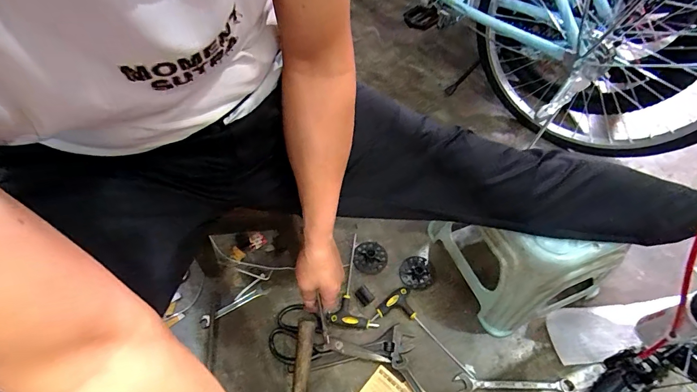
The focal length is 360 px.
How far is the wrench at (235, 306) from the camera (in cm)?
72.7
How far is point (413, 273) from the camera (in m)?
0.768
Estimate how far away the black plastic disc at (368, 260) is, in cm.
79.2
